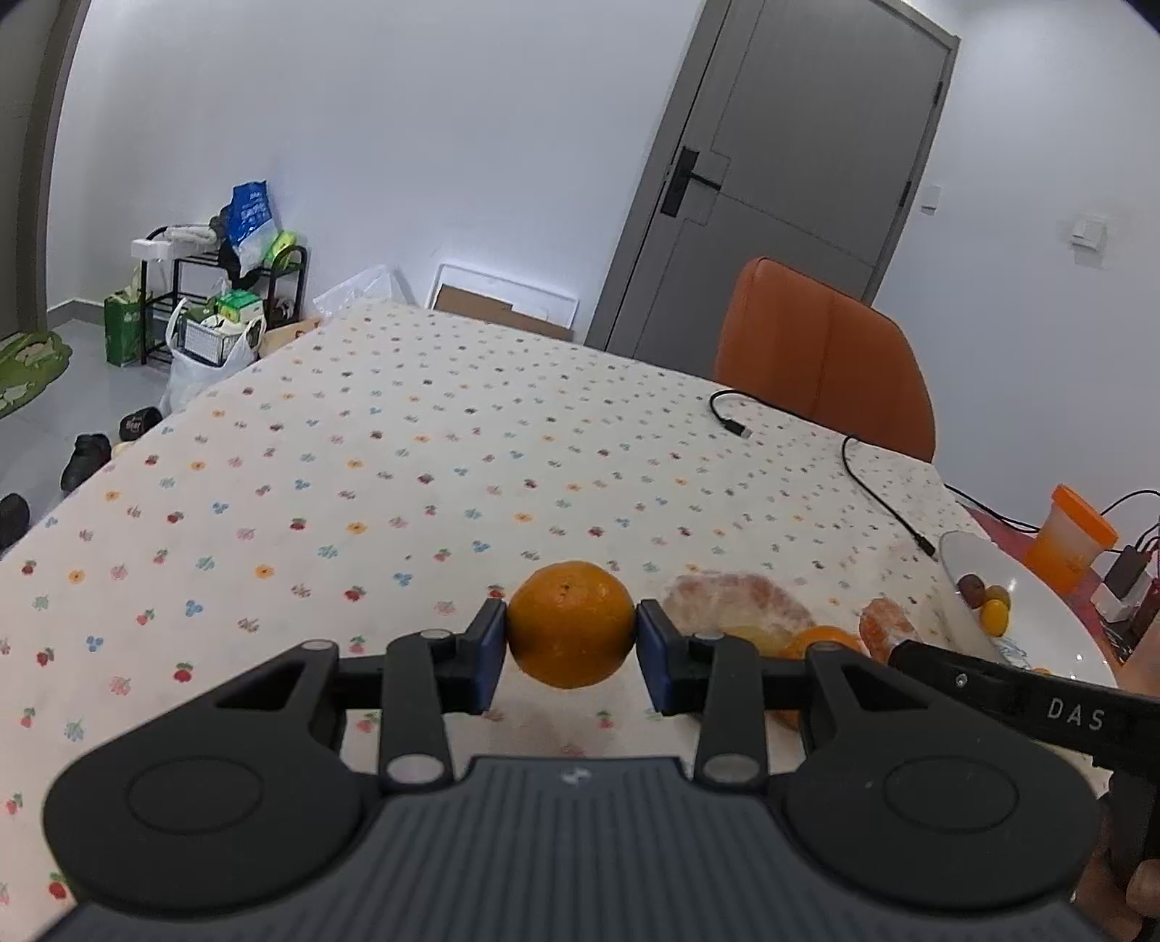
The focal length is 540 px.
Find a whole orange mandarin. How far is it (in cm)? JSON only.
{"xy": [571, 624], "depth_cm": 13.3}
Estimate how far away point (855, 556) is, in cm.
33.1
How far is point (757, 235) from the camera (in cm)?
152.0
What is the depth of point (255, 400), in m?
0.271
